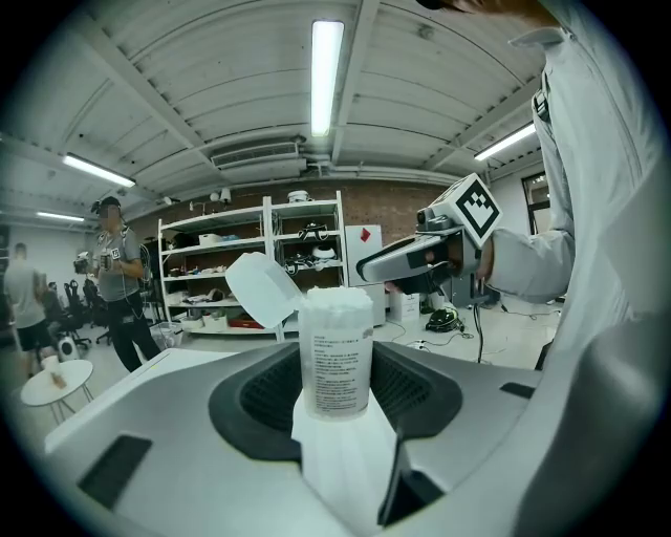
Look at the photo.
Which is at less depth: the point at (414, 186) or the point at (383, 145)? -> point at (383, 145)
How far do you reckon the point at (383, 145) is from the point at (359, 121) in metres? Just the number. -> 0.77
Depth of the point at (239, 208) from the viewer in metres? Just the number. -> 2.67
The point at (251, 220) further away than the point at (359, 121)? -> Yes
